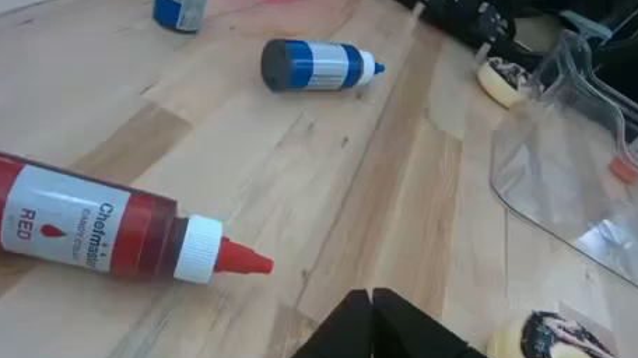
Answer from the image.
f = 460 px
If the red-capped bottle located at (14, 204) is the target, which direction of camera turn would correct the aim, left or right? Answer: left
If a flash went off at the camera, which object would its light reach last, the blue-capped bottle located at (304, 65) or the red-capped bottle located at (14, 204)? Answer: the blue-capped bottle
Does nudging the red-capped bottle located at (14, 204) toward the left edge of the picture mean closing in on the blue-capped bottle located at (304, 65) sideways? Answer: no
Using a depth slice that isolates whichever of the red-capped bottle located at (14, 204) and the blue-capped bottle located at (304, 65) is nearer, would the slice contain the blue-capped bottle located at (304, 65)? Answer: no
